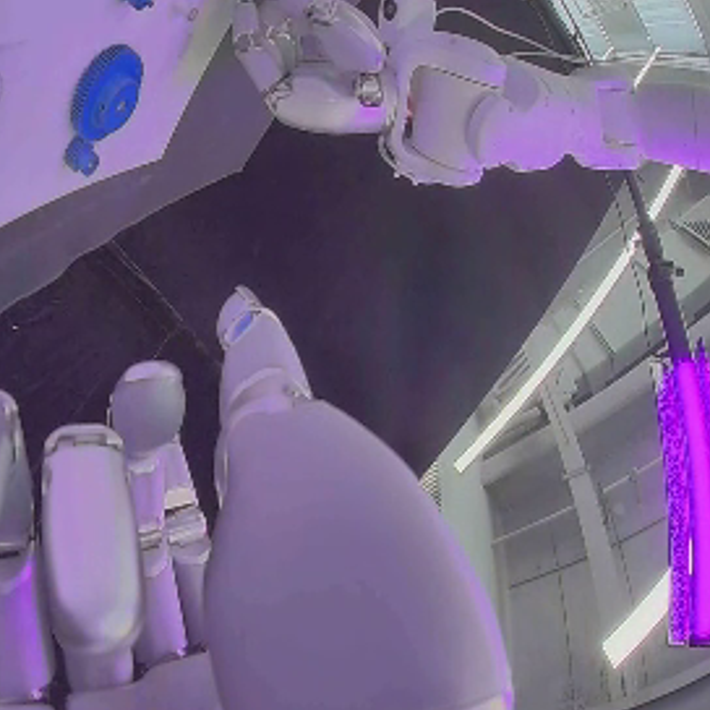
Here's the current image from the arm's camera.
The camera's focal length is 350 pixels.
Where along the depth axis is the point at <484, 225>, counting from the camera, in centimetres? 99.6
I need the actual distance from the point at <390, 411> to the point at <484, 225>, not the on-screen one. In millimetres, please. 541
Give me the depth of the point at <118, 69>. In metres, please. 0.174
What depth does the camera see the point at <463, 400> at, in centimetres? 121.1
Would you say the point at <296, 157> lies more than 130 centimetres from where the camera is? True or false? false
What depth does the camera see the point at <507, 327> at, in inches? 45.0
